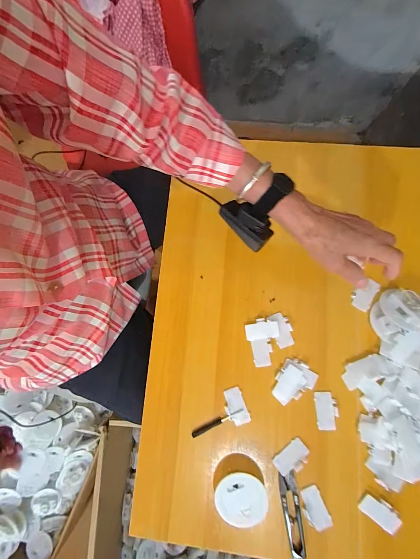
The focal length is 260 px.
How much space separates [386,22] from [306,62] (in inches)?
7.29

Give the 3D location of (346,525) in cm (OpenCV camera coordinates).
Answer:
(16.7, 30.5, 35.9)

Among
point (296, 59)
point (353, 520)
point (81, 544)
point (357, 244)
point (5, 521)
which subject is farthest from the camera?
point (81, 544)

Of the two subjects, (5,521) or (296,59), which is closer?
(5,521)

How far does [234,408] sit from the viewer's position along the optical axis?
379 mm

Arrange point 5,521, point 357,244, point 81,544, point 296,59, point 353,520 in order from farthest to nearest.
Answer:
point 81,544, point 296,59, point 5,521, point 353,520, point 357,244

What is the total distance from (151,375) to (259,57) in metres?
0.887

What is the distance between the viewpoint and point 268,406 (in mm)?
380

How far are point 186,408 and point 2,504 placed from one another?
1.985ft

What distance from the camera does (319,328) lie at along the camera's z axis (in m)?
0.395

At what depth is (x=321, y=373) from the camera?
386 mm

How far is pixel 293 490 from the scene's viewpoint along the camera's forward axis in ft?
1.198

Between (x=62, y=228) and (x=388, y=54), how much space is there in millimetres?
930

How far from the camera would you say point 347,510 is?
1.186 ft

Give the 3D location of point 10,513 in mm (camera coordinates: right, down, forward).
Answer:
(-473, 547, 615)

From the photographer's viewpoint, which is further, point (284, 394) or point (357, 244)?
point (284, 394)

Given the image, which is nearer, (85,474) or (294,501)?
(294,501)

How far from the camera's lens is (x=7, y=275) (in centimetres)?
18.1

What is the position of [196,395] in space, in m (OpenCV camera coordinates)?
(-0.022, 0.167, 0.392)

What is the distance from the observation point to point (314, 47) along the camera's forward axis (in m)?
0.678

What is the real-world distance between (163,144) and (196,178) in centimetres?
5.2

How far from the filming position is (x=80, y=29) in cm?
17.4

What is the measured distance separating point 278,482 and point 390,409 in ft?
0.570
